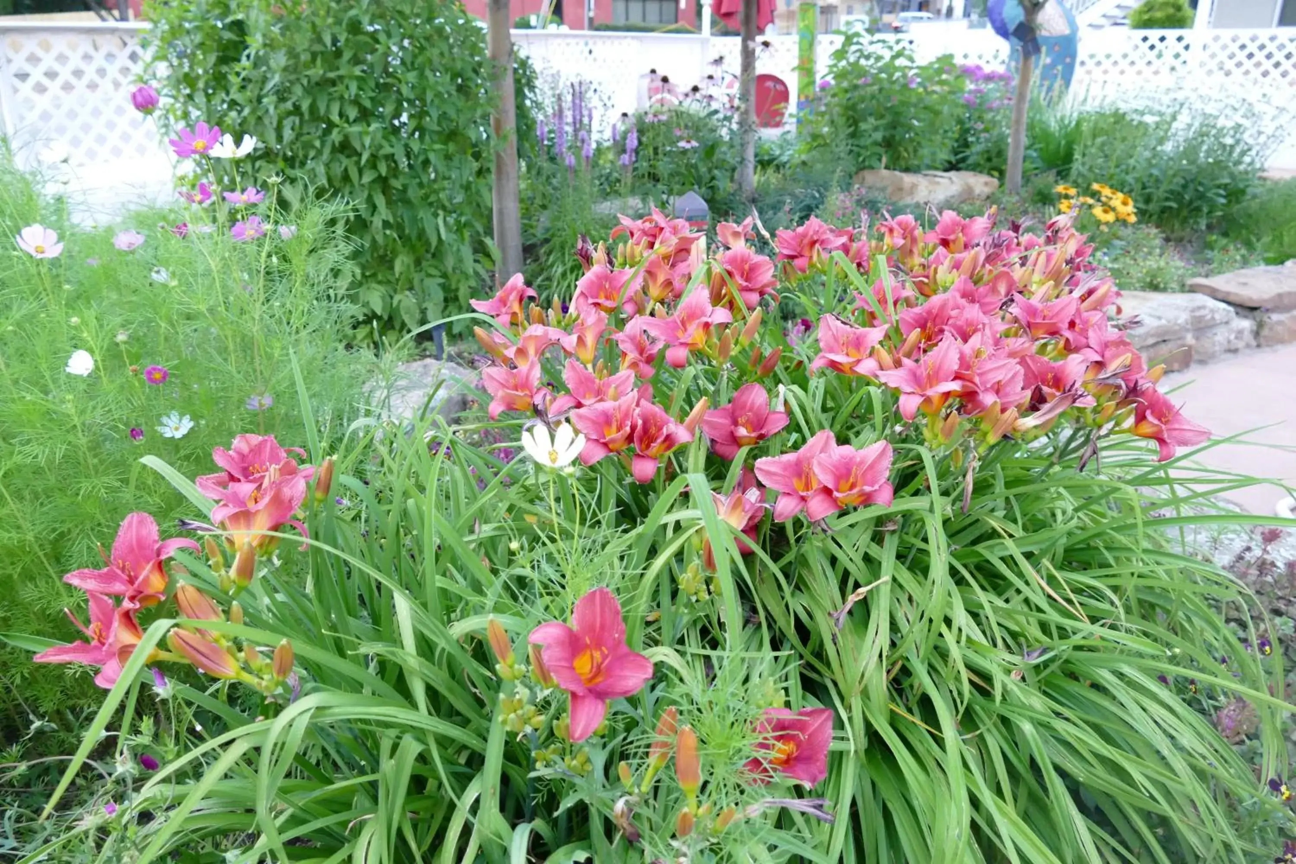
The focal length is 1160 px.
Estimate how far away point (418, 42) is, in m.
2.915
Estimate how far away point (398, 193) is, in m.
2.973
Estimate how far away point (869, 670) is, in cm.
147.6
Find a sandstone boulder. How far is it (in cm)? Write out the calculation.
Position in the image: (928, 185)
Endpoints: (856, 183), (997, 188)
Span in pixels = sqrt((997 - 856)**2 + (188 - 183)**2) = 141 px
Actual span ~ 58.0 cm
Depth = focal length * actual span / span in pixels = 1160 * 58.0 / 141 = 477.2 cm
